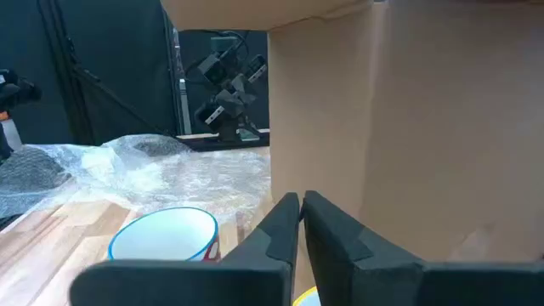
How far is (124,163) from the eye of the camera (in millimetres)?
629

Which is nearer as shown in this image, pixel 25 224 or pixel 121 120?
pixel 25 224

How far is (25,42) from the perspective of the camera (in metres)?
0.681

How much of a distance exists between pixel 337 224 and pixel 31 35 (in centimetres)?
91.7

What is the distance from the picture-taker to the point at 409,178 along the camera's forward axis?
8.23 inches

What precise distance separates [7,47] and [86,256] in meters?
0.671

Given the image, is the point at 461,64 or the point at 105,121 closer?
the point at 461,64

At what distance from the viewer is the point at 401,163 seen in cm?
20.3

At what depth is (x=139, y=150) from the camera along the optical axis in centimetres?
68.4

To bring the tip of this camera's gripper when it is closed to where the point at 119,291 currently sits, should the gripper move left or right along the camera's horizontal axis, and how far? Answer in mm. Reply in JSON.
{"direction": "left", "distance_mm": 30}

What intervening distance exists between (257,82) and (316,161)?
40.4 centimetres

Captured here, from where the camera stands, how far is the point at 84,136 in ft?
2.473

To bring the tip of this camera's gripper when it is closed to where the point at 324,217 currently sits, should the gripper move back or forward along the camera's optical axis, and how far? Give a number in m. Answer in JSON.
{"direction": "back", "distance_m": 0.029}

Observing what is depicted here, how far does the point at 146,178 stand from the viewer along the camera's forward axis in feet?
1.934

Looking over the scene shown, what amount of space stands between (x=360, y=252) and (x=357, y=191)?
0.513 feet

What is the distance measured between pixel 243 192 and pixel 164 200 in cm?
14.3

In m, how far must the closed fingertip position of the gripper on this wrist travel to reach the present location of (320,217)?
0.028

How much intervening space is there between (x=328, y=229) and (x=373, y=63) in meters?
0.137

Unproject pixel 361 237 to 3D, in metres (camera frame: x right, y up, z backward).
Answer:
(0.022, -0.020, -0.068)

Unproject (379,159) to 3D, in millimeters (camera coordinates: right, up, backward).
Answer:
(76, -3, -198)

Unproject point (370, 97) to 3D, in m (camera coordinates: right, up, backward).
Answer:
(0.064, 0.038, -0.182)

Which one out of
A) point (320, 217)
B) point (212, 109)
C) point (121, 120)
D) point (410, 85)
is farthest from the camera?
point (121, 120)

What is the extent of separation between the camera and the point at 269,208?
18.01 inches

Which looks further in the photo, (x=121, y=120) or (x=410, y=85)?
(x=121, y=120)

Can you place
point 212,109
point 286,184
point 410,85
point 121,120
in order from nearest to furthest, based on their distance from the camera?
point 410,85 → point 286,184 → point 212,109 → point 121,120

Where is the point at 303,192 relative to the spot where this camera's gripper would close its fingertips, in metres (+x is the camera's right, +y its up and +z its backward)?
(0.024, -0.025, -0.210)

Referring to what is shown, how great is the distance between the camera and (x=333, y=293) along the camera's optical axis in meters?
0.070
